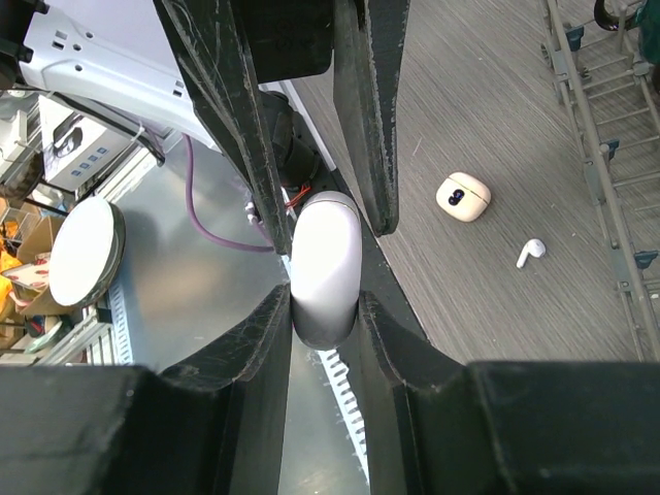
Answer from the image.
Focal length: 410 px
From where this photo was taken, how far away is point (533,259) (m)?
The depth is 0.388 m.
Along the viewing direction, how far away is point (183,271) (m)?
About 0.658 m from the camera.
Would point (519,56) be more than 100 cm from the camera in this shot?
No
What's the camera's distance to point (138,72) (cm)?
Roughly 38.5 cm.
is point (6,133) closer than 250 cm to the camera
Yes
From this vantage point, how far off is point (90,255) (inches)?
Looks like 29.1 in.
